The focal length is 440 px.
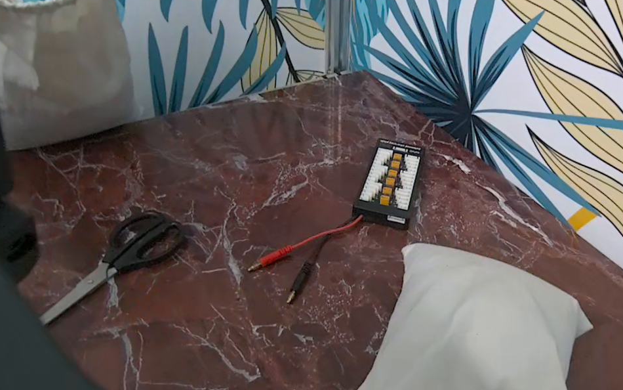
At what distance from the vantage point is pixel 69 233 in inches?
20.40

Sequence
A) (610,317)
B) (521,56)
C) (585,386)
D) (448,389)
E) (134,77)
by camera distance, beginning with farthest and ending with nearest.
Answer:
(134,77), (521,56), (610,317), (585,386), (448,389)

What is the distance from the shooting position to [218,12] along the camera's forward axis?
72.3cm

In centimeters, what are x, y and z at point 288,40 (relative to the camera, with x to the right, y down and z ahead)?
(-2.9, -24.6, 80.1)

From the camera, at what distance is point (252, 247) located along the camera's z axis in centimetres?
49.5

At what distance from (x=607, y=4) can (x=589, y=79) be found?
7.3cm

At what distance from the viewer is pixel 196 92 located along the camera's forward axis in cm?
77.2

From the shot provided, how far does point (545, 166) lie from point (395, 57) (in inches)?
12.21

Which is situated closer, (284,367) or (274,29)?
(284,367)

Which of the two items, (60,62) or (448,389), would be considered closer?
(448,389)

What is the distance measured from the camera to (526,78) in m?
0.51

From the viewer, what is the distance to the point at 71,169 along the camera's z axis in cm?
59.6

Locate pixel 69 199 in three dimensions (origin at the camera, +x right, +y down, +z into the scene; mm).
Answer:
(-248, 6, 557)

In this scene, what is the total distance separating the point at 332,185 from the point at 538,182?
270mm

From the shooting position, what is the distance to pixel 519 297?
305 mm

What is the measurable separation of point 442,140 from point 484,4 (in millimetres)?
188

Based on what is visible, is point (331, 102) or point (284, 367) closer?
point (284, 367)

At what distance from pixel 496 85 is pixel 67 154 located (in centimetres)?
53.4

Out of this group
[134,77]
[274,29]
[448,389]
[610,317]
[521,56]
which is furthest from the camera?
[274,29]

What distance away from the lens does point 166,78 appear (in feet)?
2.42

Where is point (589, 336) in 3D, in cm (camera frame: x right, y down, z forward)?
(27.8, 13.3, 38.7)

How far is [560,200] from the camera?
512mm

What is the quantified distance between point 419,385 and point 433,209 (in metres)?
0.29
